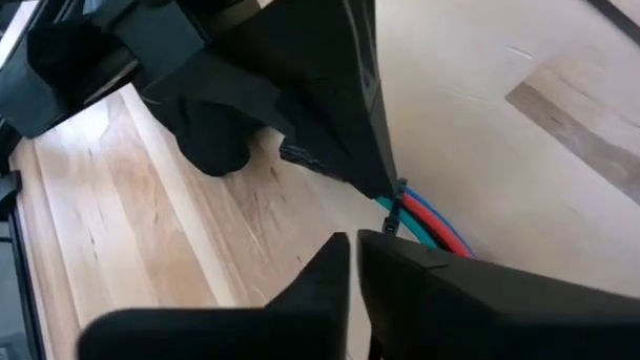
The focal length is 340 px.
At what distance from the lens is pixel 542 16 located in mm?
135

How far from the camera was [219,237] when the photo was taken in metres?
0.20

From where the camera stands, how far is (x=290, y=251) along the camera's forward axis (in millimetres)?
173

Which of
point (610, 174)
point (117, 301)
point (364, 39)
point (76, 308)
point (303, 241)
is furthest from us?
point (76, 308)

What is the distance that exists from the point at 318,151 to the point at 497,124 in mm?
74

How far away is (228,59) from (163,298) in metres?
0.18

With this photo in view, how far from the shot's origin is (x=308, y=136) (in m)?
0.11

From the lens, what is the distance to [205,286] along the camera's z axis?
19.8 cm

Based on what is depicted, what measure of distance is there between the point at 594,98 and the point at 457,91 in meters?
0.05

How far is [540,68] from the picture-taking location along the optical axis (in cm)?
13.2

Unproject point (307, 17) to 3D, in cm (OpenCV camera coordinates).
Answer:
(-0.3, -4.1, 8.5)

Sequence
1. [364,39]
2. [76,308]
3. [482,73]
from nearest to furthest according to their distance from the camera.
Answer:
[364,39]
[482,73]
[76,308]

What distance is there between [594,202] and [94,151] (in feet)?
1.12

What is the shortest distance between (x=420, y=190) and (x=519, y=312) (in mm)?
111

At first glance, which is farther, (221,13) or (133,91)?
(133,91)

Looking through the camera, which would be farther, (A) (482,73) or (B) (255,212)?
(B) (255,212)

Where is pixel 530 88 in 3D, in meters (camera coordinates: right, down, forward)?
(0.082, -0.036, 0.132)

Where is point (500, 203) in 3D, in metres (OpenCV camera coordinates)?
(0.069, 0.009, 0.130)

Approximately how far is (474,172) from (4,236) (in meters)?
0.45

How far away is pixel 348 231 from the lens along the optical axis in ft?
0.52

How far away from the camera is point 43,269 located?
30.2 centimetres

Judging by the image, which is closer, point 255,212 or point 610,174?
point 610,174

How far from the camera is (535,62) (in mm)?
133
